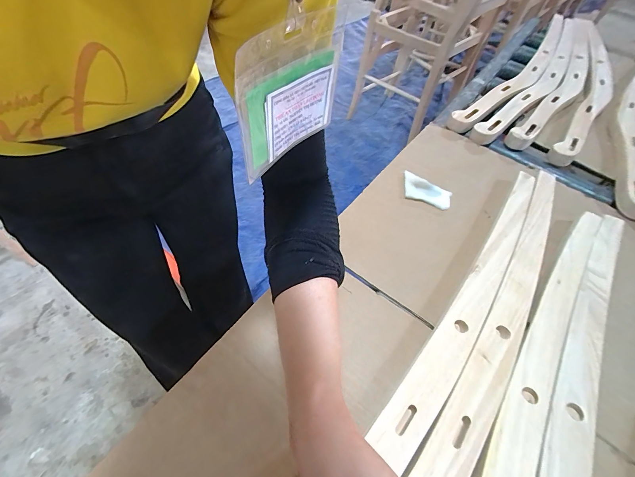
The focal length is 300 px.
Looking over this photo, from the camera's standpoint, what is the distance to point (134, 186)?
414mm

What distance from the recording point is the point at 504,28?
80.97 inches

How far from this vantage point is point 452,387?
0.368 m

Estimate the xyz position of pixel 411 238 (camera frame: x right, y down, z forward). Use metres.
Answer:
(0.167, 0.000, 0.537)

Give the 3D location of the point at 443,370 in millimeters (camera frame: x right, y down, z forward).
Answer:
(159, 167, 381)

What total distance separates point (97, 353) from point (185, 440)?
956 mm

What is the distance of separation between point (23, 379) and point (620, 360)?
5.087 feet

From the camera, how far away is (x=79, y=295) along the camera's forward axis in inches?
19.64

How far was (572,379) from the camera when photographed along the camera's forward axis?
38.4cm

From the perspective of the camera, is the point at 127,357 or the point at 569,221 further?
the point at 127,357

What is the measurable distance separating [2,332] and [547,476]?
5.080 feet

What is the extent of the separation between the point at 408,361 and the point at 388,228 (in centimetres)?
23.3

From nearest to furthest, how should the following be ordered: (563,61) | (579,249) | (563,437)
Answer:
(563,437) → (579,249) → (563,61)

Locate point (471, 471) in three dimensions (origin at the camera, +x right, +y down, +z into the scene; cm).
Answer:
(16.8, 25.5, 33.1)

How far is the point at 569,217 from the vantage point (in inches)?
22.64

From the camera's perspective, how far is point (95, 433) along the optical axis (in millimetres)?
920

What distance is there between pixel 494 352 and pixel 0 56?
1.726 feet

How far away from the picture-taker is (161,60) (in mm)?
200

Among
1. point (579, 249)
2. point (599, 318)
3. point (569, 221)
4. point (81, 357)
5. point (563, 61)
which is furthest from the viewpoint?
point (81, 357)

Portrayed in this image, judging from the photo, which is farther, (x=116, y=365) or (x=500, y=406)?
(x=116, y=365)

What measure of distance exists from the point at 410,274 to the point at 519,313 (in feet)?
0.519

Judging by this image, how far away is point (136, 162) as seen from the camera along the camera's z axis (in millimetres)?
405
